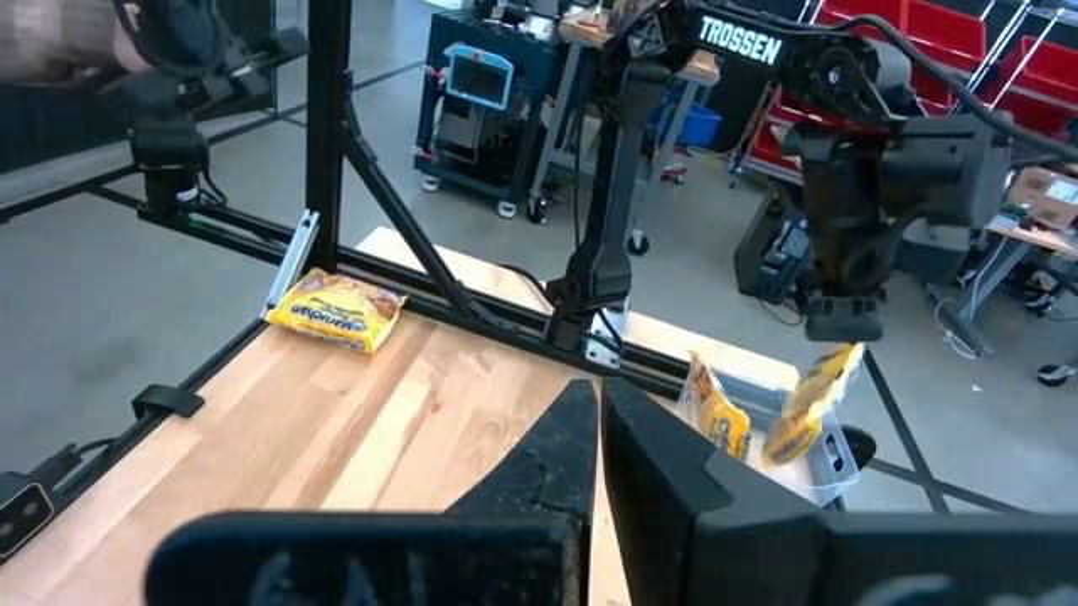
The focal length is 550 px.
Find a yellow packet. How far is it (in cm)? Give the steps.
Location: (334, 308)
Endpoints: (286, 293), (392, 326)
Size in pixels = √((392 - 286)² + (326 - 293)²) = 111 px
Real size ≈ 13.8 cm
Distance from the camera = focal length · real size / size in pixels = 550 · 13.8 / 111 = 68.4 cm
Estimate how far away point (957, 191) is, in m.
0.36
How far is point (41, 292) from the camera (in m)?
1.70
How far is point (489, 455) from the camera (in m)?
0.60
